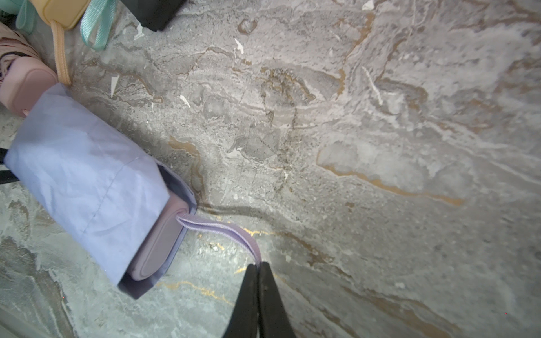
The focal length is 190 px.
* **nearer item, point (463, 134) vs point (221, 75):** point (463, 134)
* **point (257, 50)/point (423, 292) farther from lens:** point (257, 50)
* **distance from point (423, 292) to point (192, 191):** 5.6 inches
